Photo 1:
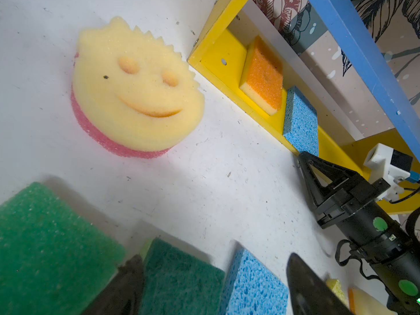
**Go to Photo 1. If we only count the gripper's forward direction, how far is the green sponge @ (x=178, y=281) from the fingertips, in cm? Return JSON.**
{"value_cm": 2.5}

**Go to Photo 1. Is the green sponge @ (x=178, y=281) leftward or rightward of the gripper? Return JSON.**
{"value": "left"}

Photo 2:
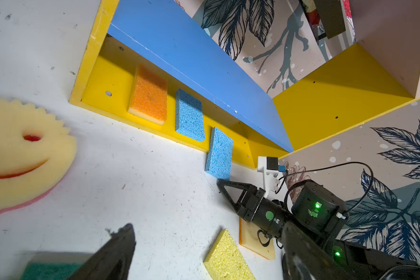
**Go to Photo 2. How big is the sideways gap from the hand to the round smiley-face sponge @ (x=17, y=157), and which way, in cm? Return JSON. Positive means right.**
{"right_cm": -18.0}

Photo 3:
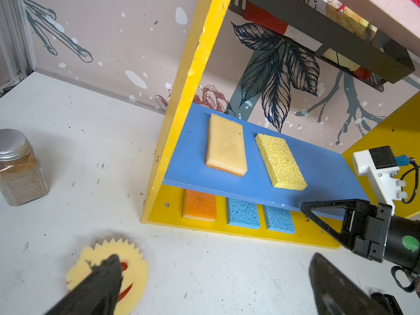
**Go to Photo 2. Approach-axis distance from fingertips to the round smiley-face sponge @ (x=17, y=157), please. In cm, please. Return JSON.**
{"value_cm": 7.0}

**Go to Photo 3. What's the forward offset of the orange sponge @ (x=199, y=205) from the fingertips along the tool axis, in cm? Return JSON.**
{"value_cm": 25.4}

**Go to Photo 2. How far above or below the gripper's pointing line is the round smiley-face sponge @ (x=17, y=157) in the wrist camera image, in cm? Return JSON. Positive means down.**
{"down_cm": -0.4}

